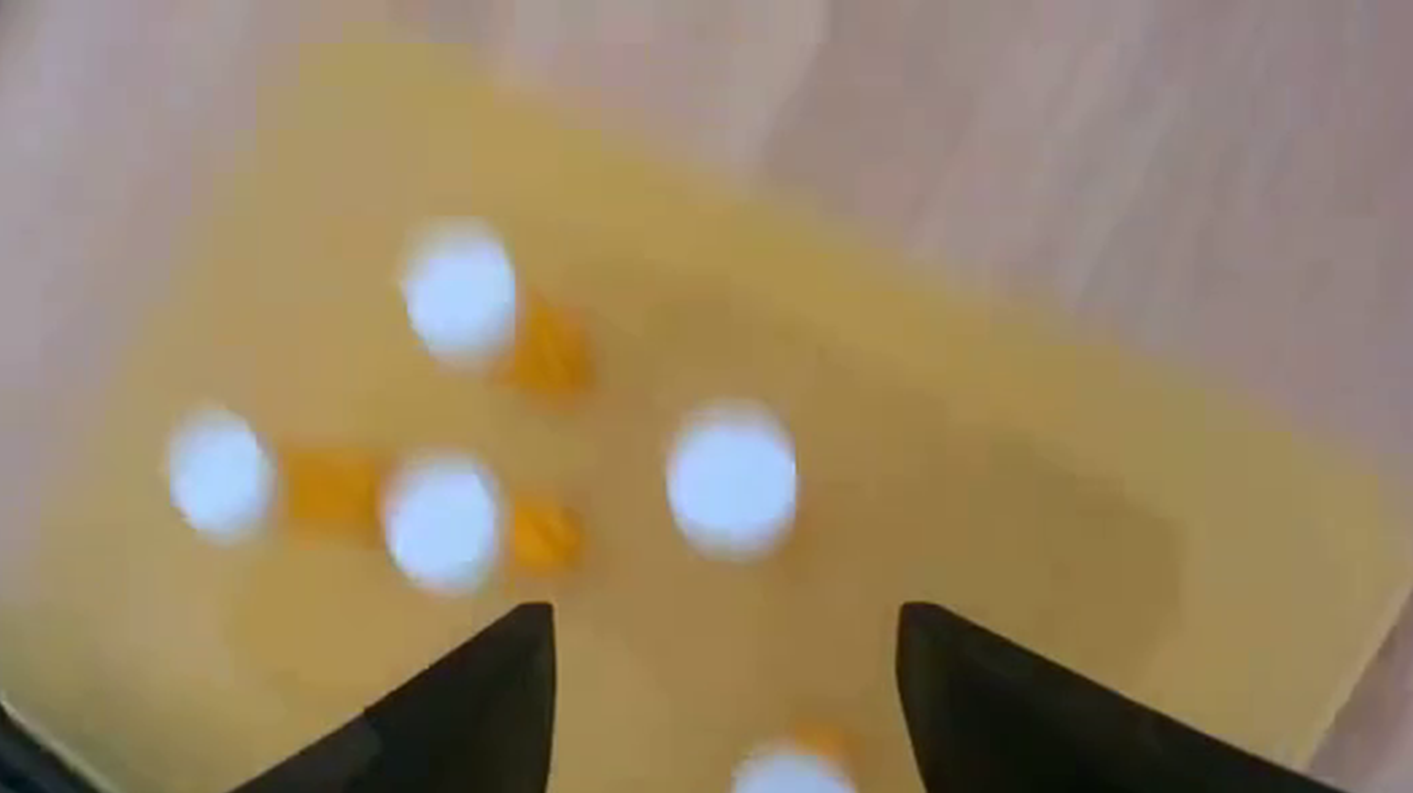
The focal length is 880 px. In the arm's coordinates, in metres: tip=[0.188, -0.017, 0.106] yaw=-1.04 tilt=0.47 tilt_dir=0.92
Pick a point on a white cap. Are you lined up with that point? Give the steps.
White cap: pixel (217, 459)
Going straight down, the gripper lands at: (780, 602)
Error right in the image ≈ -0.120 m
Error up in the image ≈ 0.035 m
Image right, in the arm's axes = (cos(yaw), sin(yaw)) = (cos(-1.04), sin(-1.04)) = (0.506, -0.862)
Image up, in the arm's axes = (-sin(yaw), cos(yaw)) = (0.862, 0.506)
Move = error right × image right + error up × image up = -0.120 × (0.506, -0.862) + 0.035 × (0.862, 0.506) = (-0.031, 0.121) m
Goal = tip + move = (0.188, -0.017) + (-0.031, 0.121) = (0.157, 0.104) m
Distance to move = √((-0.031)² + 0.121²) = 0.125 m
Lined up (within 0.02 m)? 0.125 ≥ 0.02, so no
